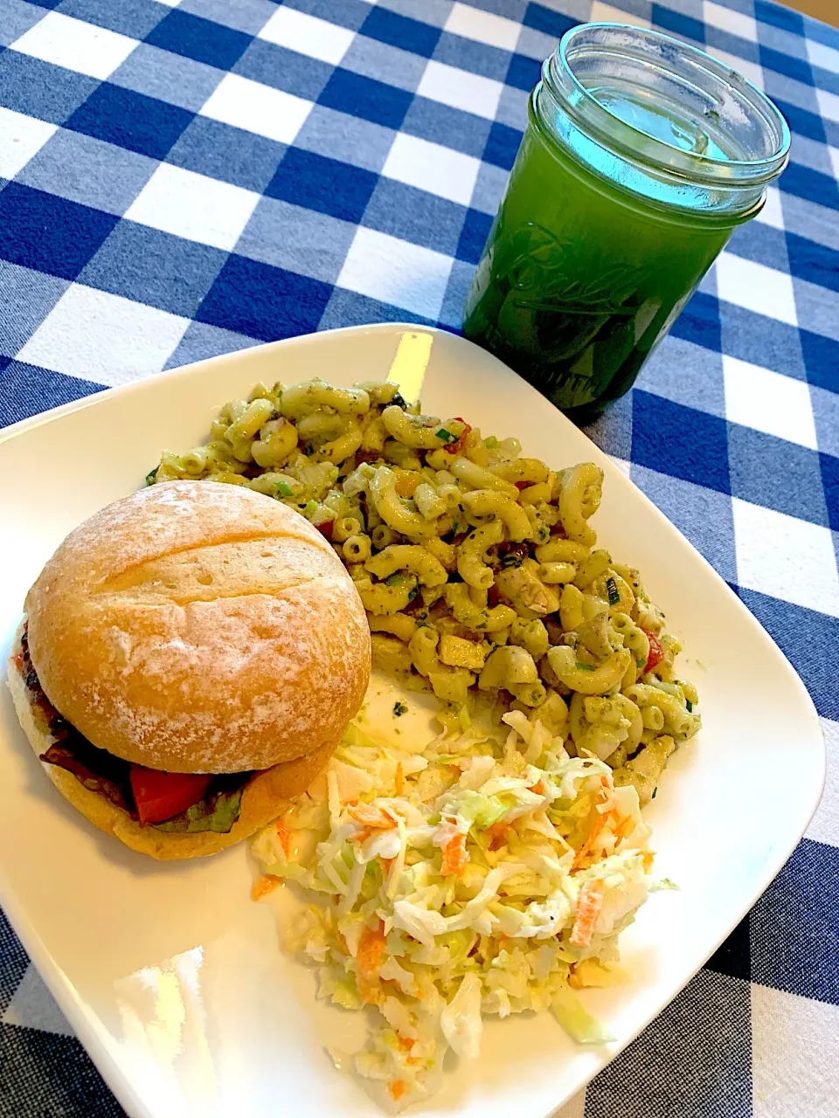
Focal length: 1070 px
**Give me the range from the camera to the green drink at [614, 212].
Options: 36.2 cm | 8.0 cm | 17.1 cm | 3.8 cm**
36.2 cm

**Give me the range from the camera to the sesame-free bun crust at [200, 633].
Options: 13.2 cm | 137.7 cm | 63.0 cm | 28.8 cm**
28.8 cm

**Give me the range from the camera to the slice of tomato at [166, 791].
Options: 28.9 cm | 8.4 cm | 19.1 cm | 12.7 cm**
28.9 cm

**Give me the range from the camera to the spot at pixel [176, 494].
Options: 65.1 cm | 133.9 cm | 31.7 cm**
31.7 cm

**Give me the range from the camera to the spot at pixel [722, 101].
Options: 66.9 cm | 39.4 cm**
39.4 cm

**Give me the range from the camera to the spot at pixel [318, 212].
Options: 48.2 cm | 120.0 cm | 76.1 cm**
48.2 cm

